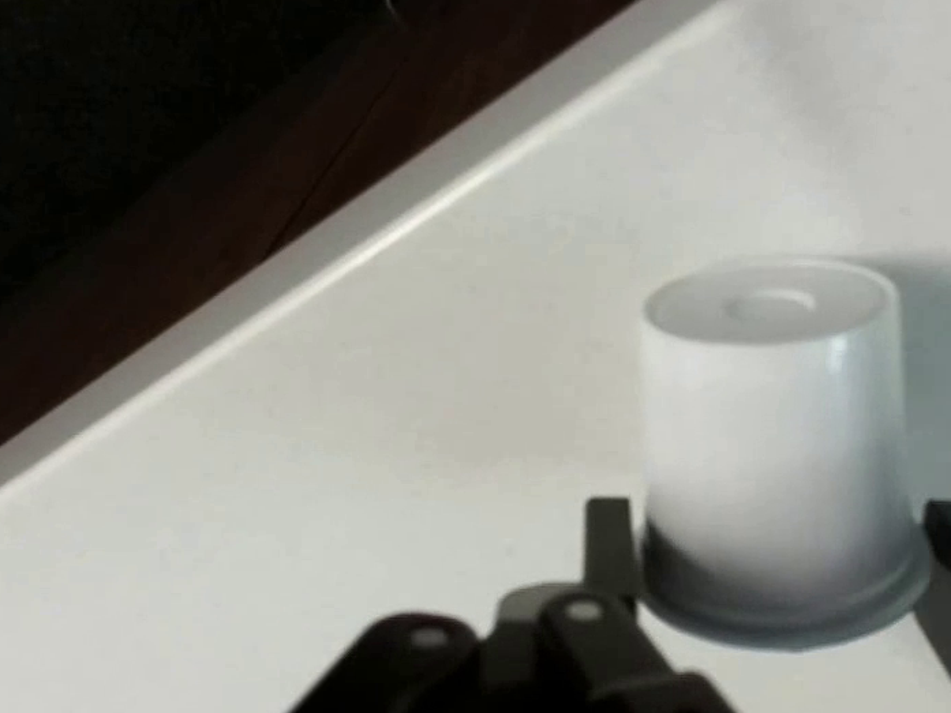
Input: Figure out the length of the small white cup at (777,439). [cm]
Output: 6.1 cm
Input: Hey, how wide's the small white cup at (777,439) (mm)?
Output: 39 mm
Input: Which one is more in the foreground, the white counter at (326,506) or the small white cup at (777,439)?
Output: the small white cup
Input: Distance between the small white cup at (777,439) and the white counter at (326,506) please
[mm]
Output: 102 mm
